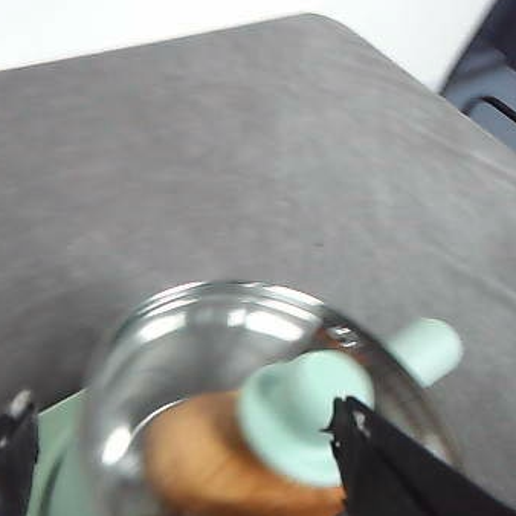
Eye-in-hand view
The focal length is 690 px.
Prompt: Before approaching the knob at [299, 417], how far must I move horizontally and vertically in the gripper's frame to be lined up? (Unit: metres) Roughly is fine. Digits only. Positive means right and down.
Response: [0.04, 0.06]

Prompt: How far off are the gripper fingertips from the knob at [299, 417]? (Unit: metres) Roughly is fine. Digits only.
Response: 0.12

